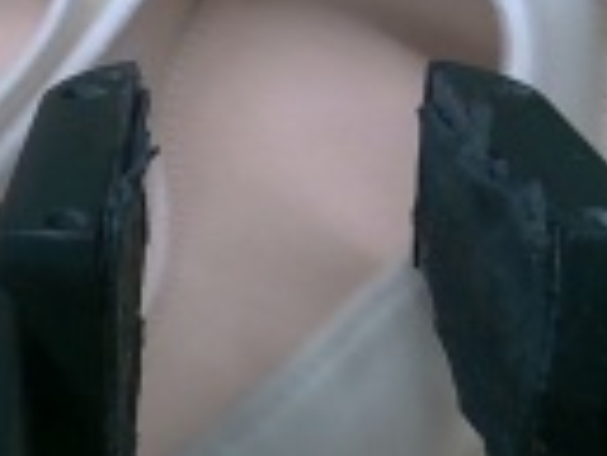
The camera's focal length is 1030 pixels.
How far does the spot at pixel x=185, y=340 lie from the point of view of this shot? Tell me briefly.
7.1 inches from the camera.
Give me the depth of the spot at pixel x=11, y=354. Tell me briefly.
Close to 2.6 inches.
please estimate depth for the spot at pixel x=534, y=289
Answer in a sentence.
I'd say 3.1 inches.
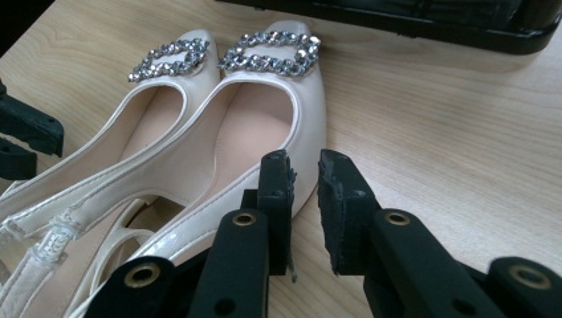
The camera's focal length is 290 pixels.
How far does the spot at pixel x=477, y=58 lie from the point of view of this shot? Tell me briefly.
6.6 inches from the camera.
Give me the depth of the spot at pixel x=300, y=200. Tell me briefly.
Close to 6.1 inches.
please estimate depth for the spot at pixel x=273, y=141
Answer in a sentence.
I'd say 7.2 inches.
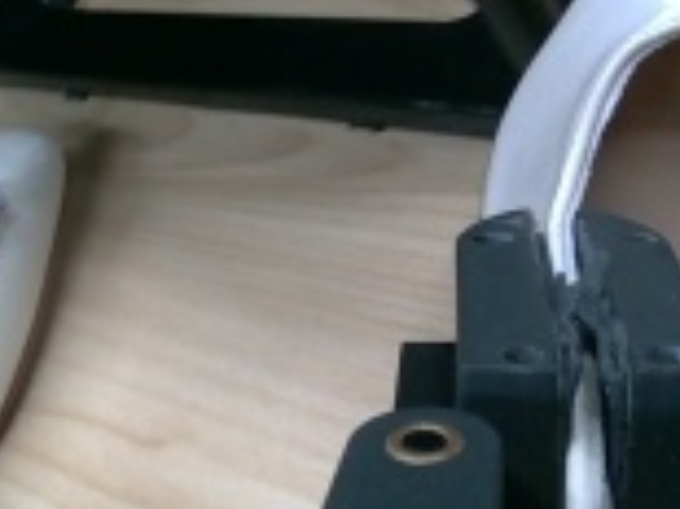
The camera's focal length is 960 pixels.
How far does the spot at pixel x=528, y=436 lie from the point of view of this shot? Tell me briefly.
3.1 inches from the camera.
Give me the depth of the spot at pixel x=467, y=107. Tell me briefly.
Close to 9.6 inches.
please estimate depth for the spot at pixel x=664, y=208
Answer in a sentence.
I'd say 6.3 inches.
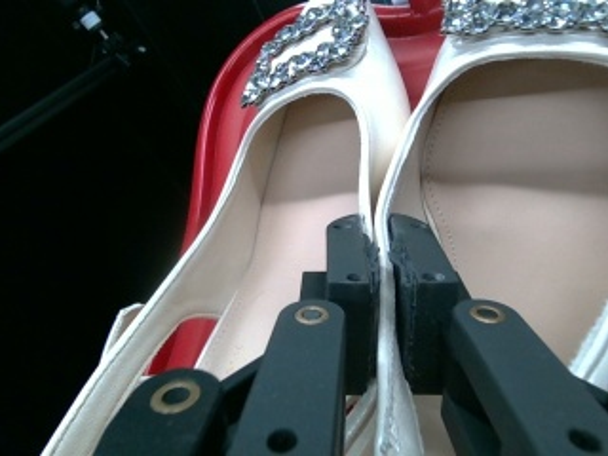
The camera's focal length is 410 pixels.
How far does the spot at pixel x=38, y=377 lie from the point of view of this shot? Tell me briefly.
39.7 inches from the camera.
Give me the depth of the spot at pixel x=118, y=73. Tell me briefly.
Close to 43.1 inches.
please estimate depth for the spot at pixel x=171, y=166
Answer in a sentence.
I'd say 49.2 inches.
